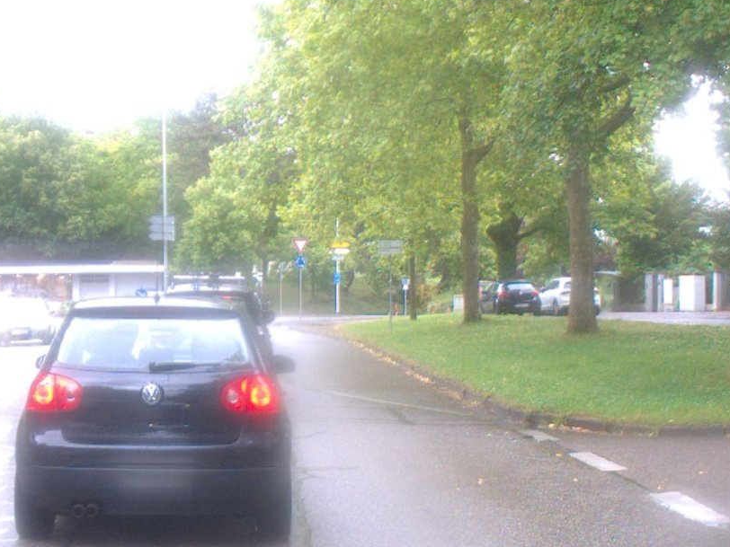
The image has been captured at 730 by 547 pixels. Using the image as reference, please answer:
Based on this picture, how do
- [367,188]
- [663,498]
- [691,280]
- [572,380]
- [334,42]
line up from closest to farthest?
[663,498], [572,380], [334,42], [367,188], [691,280]

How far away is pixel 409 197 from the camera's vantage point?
48.4 meters

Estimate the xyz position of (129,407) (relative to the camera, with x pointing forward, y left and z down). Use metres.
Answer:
(8.38, 1.37, 0.74)

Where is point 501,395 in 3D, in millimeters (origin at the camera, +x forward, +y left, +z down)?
(20766, -1904, 1654)

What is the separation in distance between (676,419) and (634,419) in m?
0.57

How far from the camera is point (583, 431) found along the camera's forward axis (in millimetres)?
17095

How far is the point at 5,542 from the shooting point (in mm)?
8648

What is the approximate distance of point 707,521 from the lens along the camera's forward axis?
10.1m

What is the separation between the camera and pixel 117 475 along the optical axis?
803 centimetres

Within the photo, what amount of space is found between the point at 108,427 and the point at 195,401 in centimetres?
53

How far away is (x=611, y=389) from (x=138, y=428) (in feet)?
40.4

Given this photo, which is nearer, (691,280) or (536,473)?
(536,473)

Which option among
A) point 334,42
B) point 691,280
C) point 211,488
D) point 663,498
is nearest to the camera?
point 211,488

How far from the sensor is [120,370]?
8.40 meters

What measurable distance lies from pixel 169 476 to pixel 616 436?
28.8 feet

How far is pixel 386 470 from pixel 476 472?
2.67ft

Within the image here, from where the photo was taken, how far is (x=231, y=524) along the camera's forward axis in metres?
8.55

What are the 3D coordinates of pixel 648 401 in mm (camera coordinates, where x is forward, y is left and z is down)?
(17913, -3408, 1487)

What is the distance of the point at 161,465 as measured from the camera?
27.3 ft

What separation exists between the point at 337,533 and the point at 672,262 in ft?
225

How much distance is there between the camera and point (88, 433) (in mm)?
8332

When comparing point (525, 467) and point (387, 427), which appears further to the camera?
point (387, 427)

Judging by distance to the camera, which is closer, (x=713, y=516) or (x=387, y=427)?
(x=713, y=516)
